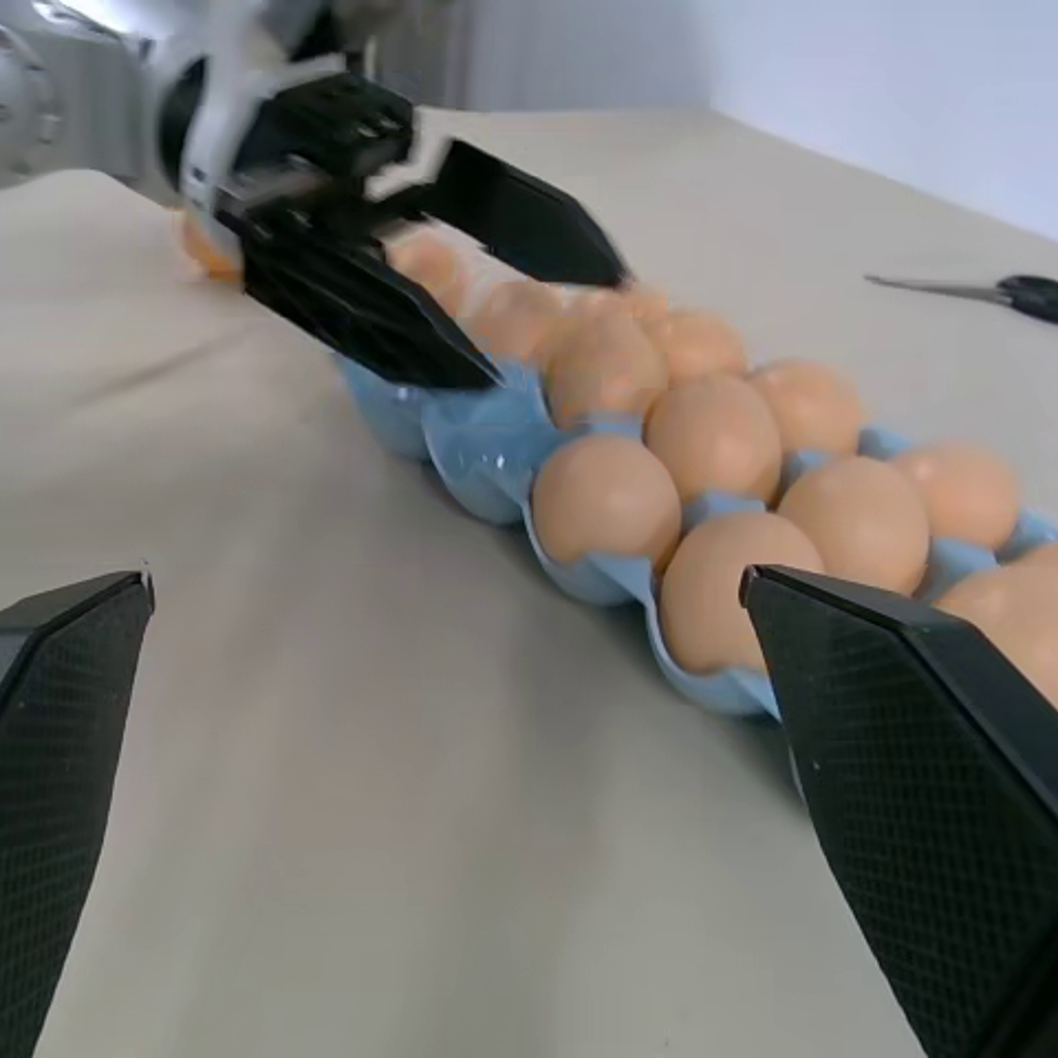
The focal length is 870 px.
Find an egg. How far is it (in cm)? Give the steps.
Position in the image: (708, 629)
Edge pixels: (688, 668), (775, 515)
Apparent size = √((775 − 688)² + (668 − 515)²) = 176 px
True size ≈ 4.7 cm
Distance = focal length × true size ÷ apparent size = 870 × 4.7 ÷ 176 = 23.2 cm
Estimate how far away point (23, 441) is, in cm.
31.1
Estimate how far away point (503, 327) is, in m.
0.327
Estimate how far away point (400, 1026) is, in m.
0.164
